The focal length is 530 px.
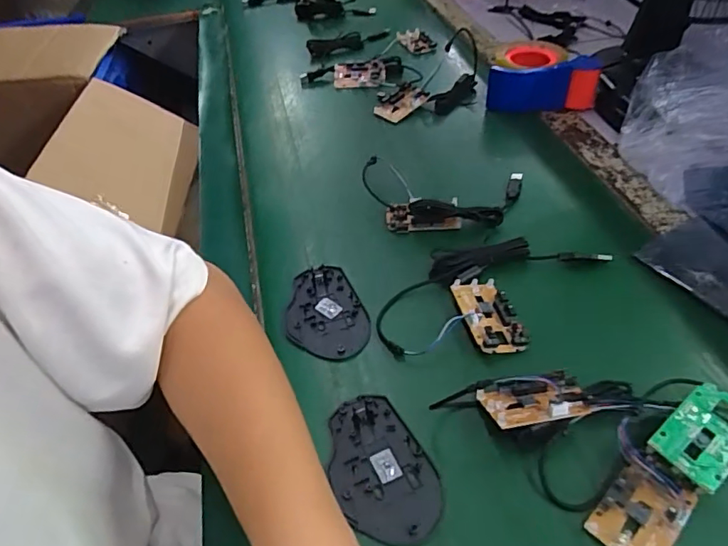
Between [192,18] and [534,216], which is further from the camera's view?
[192,18]

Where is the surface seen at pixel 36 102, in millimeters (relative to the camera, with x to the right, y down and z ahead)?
(-501, -262, 784)

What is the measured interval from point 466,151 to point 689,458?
450 mm

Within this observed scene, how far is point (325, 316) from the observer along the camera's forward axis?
49.1 cm

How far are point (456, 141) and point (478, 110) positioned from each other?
8.8 centimetres

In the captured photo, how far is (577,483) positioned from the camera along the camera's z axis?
0.380 m

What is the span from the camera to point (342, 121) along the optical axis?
76.8 cm

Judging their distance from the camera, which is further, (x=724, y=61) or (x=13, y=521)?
(x=724, y=61)

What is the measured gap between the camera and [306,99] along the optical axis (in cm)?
84.4

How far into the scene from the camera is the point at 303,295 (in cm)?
51.0

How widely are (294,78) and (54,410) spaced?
69.4 centimetres

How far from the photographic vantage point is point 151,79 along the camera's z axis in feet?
4.144

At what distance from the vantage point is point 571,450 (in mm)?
396

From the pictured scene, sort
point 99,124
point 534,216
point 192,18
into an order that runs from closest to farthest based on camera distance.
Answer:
1. point 534,216
2. point 99,124
3. point 192,18

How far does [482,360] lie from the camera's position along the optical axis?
45.2 centimetres

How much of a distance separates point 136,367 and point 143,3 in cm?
150.7

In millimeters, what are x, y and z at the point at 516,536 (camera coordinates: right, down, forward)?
(100, 174, 360)

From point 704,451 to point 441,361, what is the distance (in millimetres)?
189

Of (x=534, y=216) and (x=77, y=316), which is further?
(x=534, y=216)

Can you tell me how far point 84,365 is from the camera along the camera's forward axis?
0.953 ft

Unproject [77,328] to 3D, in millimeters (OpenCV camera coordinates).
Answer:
(-153, 29, 279)

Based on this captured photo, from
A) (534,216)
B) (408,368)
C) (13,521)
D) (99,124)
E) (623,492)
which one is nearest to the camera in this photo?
(13,521)

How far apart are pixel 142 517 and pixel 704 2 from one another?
77.7 cm
